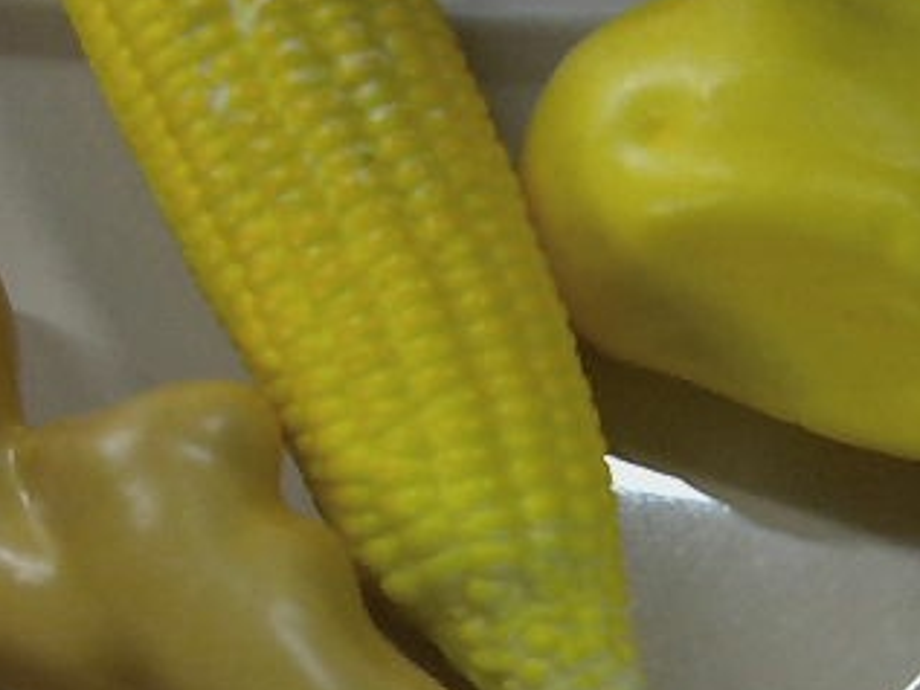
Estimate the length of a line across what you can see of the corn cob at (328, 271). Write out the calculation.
Real size ≈ 4.5 cm
Edges: (225, 323), (516, 178)
Size in pixels = √((516 − 225)² + (323 − 178)²) = 325 px
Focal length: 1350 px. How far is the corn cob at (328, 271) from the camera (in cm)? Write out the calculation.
Distance from the camera = focal length × real size / size in pixels = 1350 × 4.5 / 325 = 18.7 cm
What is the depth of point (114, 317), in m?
0.221
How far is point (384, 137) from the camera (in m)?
0.178
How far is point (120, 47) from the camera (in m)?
0.184
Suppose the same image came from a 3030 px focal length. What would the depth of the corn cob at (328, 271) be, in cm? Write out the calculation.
Distance from the camera = focal length × real size / size in pixels = 3030 × 4.5 / 325 = 42.0 cm
